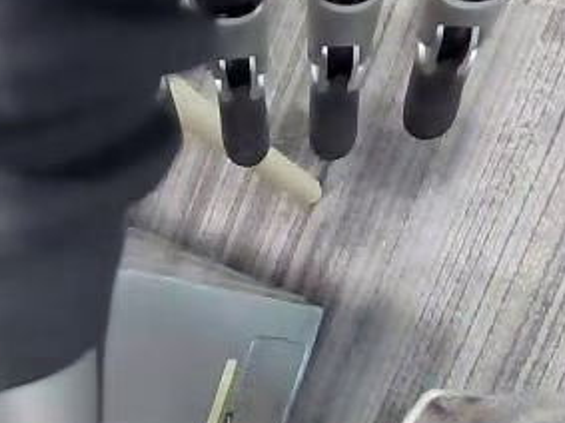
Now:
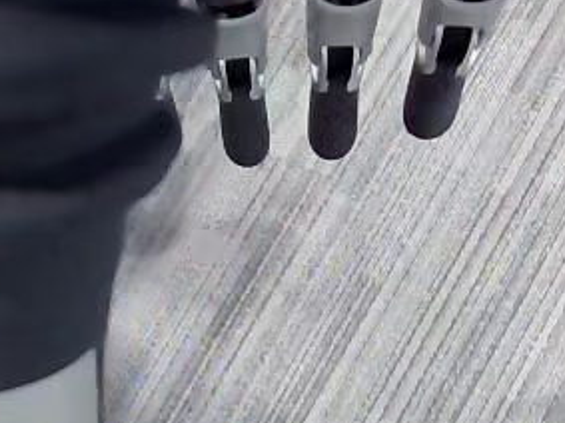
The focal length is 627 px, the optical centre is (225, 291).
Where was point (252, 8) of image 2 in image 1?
on the gripper
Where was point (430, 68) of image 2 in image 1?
on the gripper
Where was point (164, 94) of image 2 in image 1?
on the gripper
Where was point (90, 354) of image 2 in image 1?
on the gripper
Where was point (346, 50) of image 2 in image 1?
on the gripper
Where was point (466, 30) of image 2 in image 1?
on the gripper
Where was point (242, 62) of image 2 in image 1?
on the gripper
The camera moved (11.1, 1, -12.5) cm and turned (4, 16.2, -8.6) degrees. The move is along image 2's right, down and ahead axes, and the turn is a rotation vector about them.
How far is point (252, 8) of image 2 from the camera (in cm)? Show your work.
Same point in image 1: it moves with the camera, so can't triangulate
Depth by eye ≈ 14.4 cm
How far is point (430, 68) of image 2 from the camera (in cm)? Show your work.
Same point in image 1: it moves with the camera, so can't triangulate
Depth by eye ≈ 15.5 cm
